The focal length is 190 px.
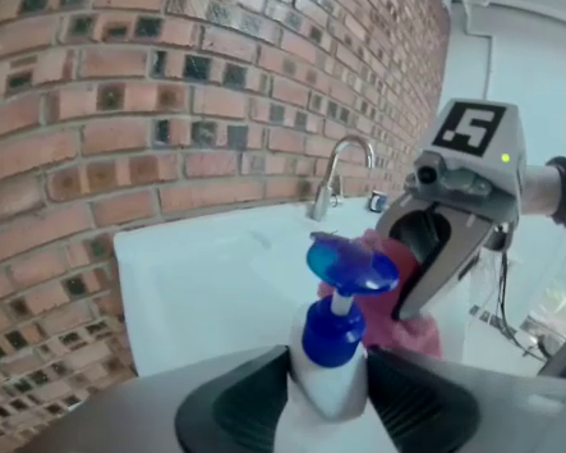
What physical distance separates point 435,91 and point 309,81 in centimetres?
132.0

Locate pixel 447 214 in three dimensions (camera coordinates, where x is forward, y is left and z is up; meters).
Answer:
(0.122, -0.132, 0.015)

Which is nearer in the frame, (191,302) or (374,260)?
(374,260)

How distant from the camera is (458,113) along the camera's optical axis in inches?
4.50

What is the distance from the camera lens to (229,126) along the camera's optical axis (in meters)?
0.398

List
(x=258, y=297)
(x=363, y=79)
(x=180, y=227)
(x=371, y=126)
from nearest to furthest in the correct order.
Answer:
(x=258, y=297) → (x=180, y=227) → (x=363, y=79) → (x=371, y=126)

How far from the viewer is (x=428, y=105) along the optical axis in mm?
1028

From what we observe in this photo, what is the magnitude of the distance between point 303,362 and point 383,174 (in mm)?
1061

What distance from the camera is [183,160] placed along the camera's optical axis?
36.6cm

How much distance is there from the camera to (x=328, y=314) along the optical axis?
0.074m

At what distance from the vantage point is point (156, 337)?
7.34 inches

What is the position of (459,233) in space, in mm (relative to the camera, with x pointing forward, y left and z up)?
(107, -130, -1)

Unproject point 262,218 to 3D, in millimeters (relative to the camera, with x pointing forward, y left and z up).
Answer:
(502, 52, 22)

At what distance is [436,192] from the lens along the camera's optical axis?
0.448 ft

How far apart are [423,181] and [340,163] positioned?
57.0 cm

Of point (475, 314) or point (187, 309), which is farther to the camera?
point (475, 314)

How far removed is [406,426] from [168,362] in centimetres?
21.4

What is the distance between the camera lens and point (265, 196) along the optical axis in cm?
52.6

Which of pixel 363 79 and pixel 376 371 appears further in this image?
pixel 363 79

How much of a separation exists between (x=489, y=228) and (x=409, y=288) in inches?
3.04

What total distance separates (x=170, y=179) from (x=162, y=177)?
15mm

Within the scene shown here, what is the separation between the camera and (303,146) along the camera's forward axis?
543 millimetres

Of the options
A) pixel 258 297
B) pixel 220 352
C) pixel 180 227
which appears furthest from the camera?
pixel 180 227
